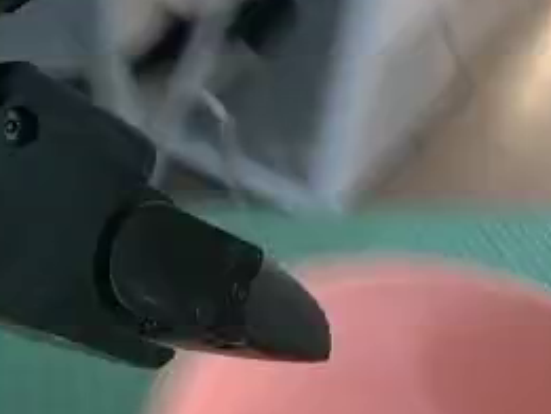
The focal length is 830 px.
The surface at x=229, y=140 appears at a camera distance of 163.7 centimetres.
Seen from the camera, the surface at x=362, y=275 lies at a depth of 30.7 centimetres.
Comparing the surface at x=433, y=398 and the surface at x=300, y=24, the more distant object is the surface at x=300, y=24.
